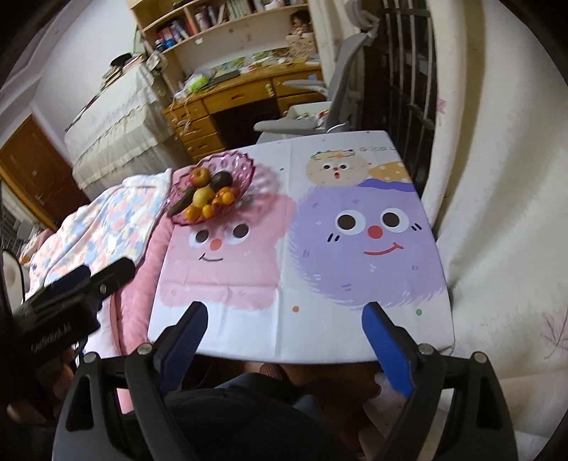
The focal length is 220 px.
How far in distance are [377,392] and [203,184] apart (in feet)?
3.50

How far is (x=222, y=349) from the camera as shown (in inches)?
14.69

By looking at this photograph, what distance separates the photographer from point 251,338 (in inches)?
14.76

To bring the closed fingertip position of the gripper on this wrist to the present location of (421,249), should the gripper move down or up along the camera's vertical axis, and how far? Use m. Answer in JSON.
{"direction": "up", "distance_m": 0.027}

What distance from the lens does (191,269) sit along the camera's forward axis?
19.20 inches

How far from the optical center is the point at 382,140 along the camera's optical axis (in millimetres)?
575

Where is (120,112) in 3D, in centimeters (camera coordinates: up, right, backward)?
(106.7, -133.4, -113.2)

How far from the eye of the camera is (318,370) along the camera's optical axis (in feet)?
2.85

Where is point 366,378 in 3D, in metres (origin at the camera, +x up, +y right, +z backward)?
(-0.602, 0.362, -0.787)

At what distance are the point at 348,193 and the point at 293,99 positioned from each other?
1059 mm

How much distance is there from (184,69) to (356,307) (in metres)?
2.12

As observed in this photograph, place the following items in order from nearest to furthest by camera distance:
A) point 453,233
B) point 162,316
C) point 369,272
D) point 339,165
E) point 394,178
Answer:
point 453,233 < point 369,272 < point 162,316 < point 394,178 < point 339,165

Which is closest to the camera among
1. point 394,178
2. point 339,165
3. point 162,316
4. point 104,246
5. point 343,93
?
point 162,316

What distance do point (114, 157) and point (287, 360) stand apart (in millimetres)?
2066

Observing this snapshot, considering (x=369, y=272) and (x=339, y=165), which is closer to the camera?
(x=369, y=272)

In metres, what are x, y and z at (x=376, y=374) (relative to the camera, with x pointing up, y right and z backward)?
(-0.553, 0.389, -0.741)

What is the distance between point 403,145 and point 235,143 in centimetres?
134.9

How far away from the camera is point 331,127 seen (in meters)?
0.76

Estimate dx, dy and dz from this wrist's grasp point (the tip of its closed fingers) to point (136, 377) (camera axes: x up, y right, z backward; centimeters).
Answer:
(-1.6, -6.0, 7.0)

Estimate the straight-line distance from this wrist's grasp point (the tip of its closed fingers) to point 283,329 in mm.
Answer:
269

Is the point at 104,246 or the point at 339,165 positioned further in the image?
the point at 104,246

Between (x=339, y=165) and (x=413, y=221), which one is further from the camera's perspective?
(x=339, y=165)

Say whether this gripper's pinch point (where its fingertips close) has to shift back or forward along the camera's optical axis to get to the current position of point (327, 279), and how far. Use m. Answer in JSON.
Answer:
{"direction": "forward", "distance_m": 0.271}

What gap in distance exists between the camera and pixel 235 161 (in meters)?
0.58

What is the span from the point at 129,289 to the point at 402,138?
4.217 ft

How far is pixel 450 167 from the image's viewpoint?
0.27 meters

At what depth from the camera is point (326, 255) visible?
42.6 centimetres
